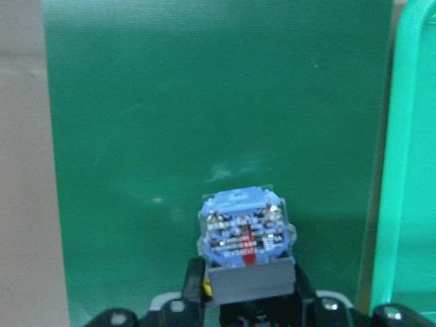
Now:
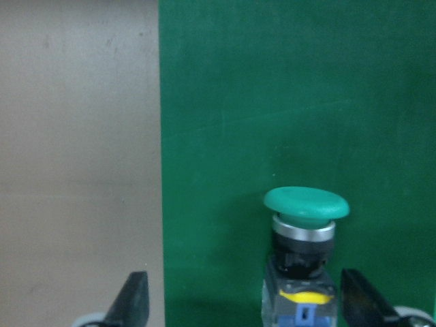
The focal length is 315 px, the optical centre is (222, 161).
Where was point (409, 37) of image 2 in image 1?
out of view
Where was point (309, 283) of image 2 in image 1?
moved
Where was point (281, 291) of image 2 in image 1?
moved
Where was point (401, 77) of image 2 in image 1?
out of view
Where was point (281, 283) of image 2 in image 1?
moved
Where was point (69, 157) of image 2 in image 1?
out of view
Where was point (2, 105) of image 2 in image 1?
out of view
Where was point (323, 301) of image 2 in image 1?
moved
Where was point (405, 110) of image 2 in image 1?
out of view
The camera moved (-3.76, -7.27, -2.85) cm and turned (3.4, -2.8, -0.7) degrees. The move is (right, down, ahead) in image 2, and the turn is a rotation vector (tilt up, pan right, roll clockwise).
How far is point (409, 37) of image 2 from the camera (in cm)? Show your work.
Same point in image 1: out of view, so can't triangulate
Depth ≈ 15.0 cm
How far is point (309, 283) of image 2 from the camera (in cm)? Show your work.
Same point in image 1: it moved, so can't triangulate
Depth ≈ 14.4 cm
